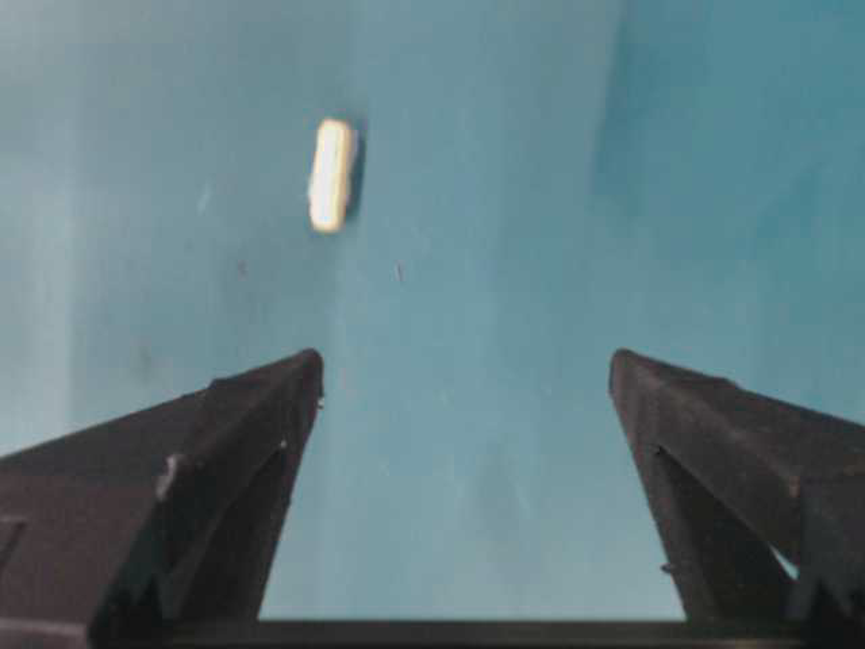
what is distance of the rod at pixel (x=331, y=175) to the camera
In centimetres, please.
22.1 cm
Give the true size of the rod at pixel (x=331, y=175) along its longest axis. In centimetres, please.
2.8 cm
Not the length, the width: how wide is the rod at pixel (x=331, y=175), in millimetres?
11 mm
